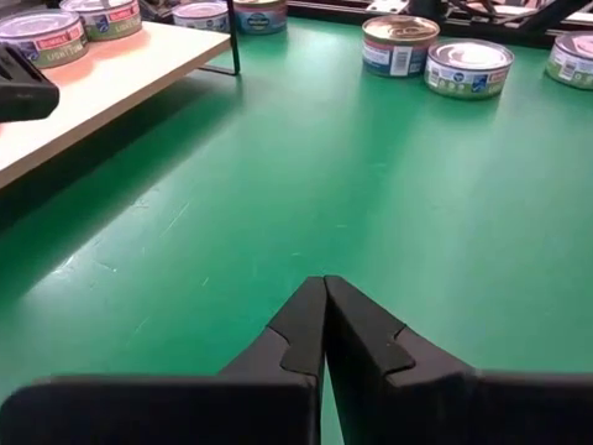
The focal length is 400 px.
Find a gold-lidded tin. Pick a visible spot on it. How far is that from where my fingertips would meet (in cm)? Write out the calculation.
Where the fingertips would meet: pixel (328, 296), depth ≈ 11.0 cm
Gold-lidded tin: pixel (402, 36), depth ≈ 44.0 cm
Forward = object depth − fingertip depth = 44.0 − 11.0 = 33.0 cm
Right of the fingertips ≈ 11.3 cm
Down from the fingertips ≈ -22.9 cm
Straight-line distance = √(forward² + right² + down²) = √(33.0² + 11.3² + (-22.9)²) = 41.7 cm
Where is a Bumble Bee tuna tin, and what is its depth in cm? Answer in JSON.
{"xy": [45, 32], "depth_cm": 39.9}
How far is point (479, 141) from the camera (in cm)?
35.7
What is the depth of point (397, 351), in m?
0.064
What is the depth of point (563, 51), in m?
0.423
